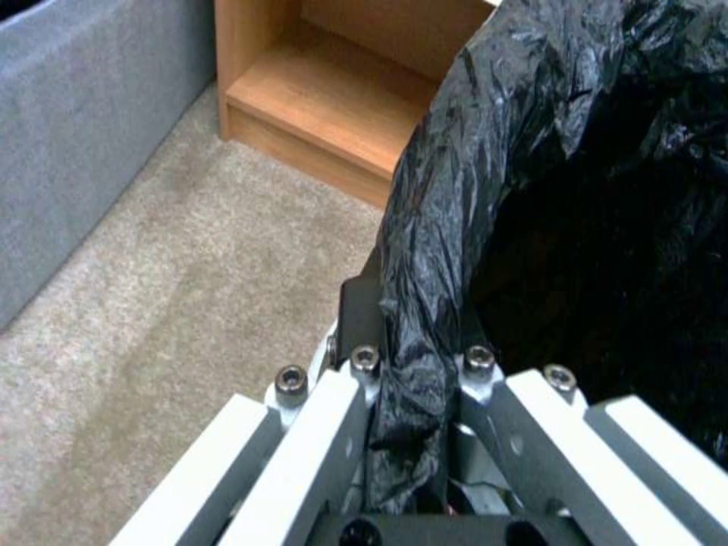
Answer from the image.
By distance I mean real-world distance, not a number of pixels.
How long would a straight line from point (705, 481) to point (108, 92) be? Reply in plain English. A string stretched from point (705, 481) to point (108, 92) would measure 0.555 metres.
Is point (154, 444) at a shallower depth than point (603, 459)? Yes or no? No
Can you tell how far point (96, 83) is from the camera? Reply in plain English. In this image, the depth of point (96, 83) is roughly 0.418 metres.
